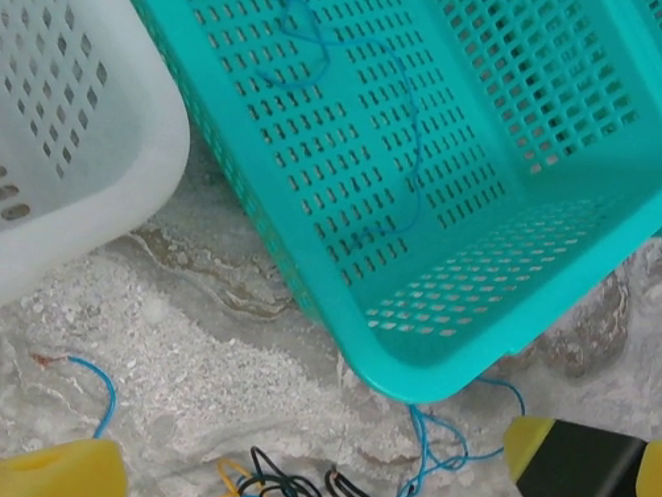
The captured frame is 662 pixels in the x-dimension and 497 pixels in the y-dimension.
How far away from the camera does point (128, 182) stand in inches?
6.23

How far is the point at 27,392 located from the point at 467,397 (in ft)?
0.754

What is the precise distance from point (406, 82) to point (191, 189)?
0.537ft

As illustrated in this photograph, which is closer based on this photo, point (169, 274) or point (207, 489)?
point (207, 489)

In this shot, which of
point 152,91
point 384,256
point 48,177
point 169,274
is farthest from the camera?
point 384,256

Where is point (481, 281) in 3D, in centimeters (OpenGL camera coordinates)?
(7.5, -1.6, -25.1)

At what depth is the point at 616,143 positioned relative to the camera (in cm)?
31.2

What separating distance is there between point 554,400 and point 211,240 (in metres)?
0.246

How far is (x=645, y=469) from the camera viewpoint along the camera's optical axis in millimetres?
86

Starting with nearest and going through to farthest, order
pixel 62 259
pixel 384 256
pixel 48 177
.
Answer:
pixel 62 259 < pixel 48 177 < pixel 384 256

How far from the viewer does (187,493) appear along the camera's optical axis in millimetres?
236

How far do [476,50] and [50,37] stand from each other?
0.267 metres

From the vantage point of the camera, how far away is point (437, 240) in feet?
1.072

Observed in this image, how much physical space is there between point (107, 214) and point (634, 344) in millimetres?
387

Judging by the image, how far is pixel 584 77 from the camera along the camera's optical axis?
31.5 centimetres

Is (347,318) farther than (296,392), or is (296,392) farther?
(296,392)

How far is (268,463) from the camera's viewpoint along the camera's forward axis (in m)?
0.233

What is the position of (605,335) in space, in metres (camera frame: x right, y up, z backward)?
(0.207, -0.065, -0.371)

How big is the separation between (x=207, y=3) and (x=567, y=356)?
323mm

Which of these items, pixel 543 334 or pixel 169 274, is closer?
pixel 169 274

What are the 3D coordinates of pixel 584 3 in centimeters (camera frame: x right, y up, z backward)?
(15.1, 14.6, -30.1)

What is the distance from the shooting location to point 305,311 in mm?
266

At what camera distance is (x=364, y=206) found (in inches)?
12.32
